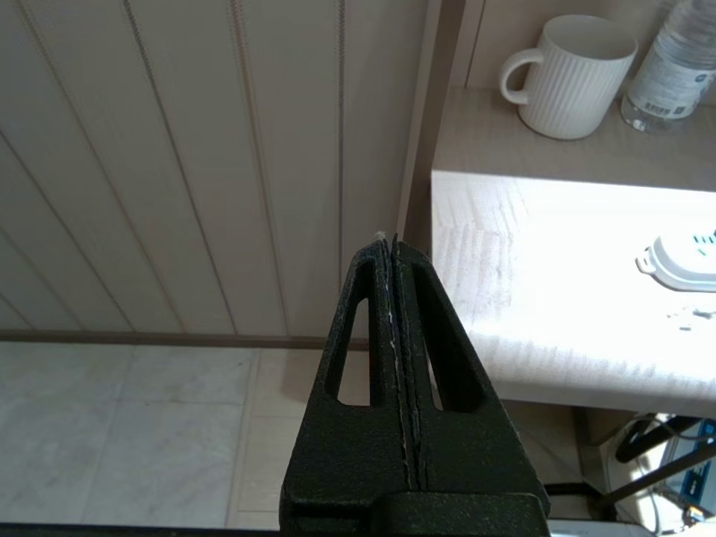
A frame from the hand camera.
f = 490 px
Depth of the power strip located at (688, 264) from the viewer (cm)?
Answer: Approximately 43.7 centimeters
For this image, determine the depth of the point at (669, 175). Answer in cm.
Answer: Approximately 51.9 centimeters
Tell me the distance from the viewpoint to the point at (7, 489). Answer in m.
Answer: Approximately 1.017 meters
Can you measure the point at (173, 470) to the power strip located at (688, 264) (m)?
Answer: Approximately 1.041 meters
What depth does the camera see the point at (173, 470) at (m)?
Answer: Approximately 1.053 meters
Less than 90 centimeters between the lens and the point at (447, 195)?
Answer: Yes
